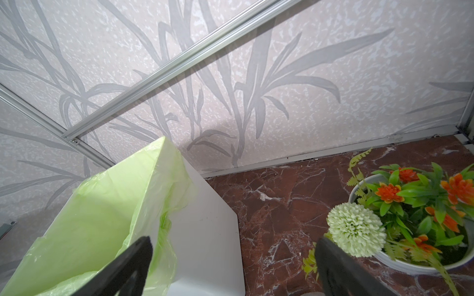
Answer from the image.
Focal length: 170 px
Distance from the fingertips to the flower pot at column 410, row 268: 280 mm.
